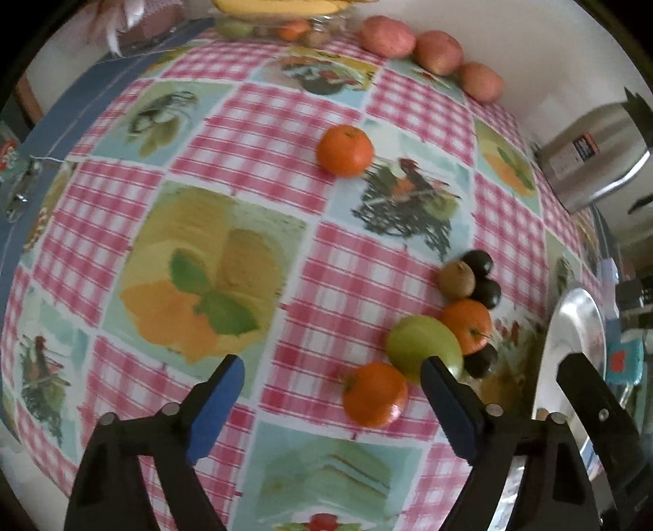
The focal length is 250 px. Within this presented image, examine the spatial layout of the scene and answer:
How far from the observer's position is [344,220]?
6.34 inches

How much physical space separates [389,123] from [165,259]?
0.705 ft

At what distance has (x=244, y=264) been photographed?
14.2cm

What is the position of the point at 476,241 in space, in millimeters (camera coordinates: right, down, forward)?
(122, -38, 182)

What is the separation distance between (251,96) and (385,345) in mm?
234

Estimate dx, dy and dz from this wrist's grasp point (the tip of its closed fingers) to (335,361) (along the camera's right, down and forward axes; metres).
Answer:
(0.003, 0.008, 0.011)

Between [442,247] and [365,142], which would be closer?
[365,142]

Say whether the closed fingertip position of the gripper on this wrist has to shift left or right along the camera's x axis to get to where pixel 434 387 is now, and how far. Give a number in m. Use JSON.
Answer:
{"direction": "right", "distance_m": 0.043}

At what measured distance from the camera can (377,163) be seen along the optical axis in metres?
0.18

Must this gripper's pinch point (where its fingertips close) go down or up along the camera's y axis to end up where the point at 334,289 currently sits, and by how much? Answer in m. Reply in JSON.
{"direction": "up", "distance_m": 0.033}

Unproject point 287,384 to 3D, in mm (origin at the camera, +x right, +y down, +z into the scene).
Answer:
(-24, 55, 133)

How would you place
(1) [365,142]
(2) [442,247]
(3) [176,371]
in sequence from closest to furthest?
(3) [176,371]
(1) [365,142]
(2) [442,247]

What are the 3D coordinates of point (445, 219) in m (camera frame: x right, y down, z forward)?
(0.091, -0.054, 0.179)

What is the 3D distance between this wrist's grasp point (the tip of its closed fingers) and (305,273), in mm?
49

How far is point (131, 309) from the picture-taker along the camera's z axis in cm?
12.0

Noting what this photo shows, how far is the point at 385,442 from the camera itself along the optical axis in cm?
13.6

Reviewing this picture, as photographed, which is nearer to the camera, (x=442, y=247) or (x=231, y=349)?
(x=231, y=349)

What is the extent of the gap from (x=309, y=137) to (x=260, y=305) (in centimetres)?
13.3

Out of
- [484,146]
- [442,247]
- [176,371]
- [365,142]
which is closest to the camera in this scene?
[176,371]

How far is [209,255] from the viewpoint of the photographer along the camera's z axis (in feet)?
0.45

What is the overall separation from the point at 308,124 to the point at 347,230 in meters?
0.10

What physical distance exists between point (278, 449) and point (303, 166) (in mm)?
185

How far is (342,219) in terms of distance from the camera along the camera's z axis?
6.34 inches

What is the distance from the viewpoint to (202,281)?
5.30 inches

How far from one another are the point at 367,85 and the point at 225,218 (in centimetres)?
20.4

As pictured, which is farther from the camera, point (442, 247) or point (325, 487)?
point (442, 247)

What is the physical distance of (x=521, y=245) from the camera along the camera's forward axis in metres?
0.20
